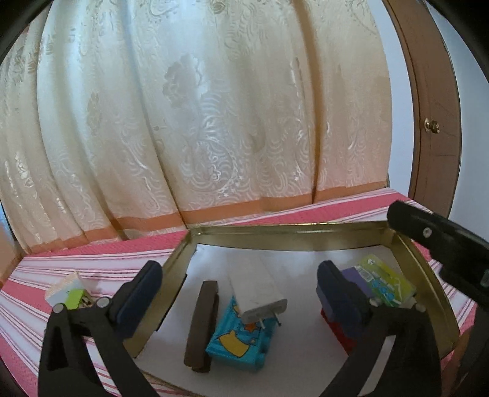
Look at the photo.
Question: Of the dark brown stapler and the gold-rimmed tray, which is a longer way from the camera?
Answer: Depth comparison of the dark brown stapler and the gold-rimmed tray: the farther is the gold-rimmed tray.

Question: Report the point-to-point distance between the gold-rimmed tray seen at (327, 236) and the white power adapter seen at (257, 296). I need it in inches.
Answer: From the gold-rimmed tray seen at (327, 236) to the white power adapter seen at (257, 296) it is 5.6 inches.

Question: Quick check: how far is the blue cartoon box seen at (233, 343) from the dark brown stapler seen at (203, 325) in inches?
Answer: The 3D distance between the blue cartoon box seen at (233, 343) and the dark brown stapler seen at (203, 325) comes to 1.4 inches.

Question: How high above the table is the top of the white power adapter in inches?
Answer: Measured up from the table, the highest point of the white power adapter is at 2.1 inches.

